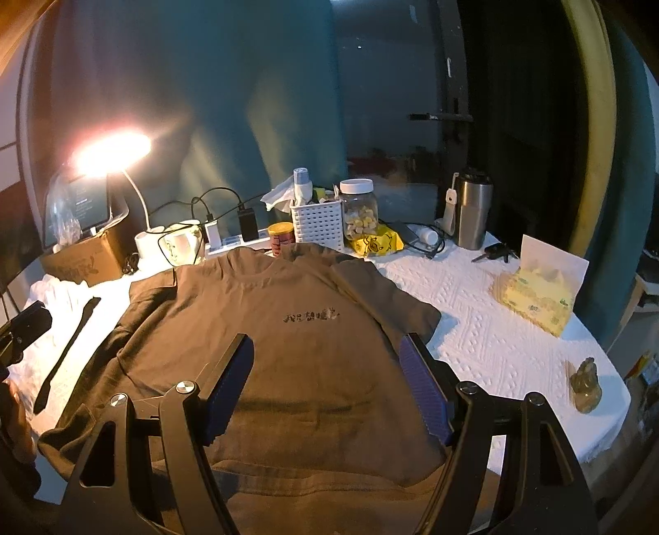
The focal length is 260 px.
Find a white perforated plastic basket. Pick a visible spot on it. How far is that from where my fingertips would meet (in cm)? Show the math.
Where the fingertips would meet: pixel (326, 340), depth ≈ 12.9 cm
White perforated plastic basket: pixel (316, 223), depth ≈ 48.2 cm
Forward = object depth − fingertip depth = 48.2 − 12.9 = 35.3 cm
Right of the fingertips ≈ -1.6 cm
Down from the fingertips ≈ -12.5 cm
Straight-line distance = √(forward² + right² + down²) = √(35.3² + (-1.6)² + (-12.5)²) = 37.5 cm
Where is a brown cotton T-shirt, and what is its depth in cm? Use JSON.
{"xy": [325, 446], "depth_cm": 20.0}
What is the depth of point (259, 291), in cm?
42.7
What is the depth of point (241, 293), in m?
0.43
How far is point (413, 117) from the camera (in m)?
0.54
